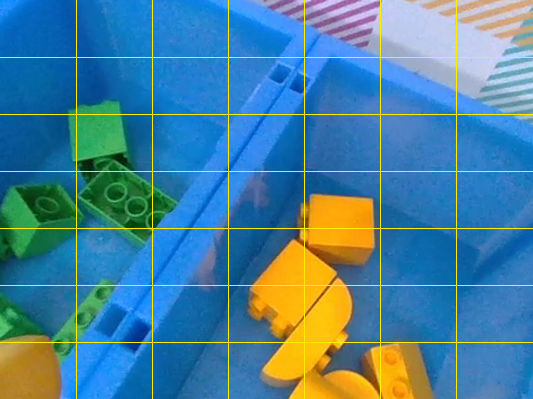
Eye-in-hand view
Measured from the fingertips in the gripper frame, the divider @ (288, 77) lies 0.2 in to the left, 0.0 in up and 7.0 in forward.
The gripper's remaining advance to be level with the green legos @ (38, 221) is 7.3 in.
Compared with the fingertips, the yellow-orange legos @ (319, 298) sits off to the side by 0.5 in to the right.
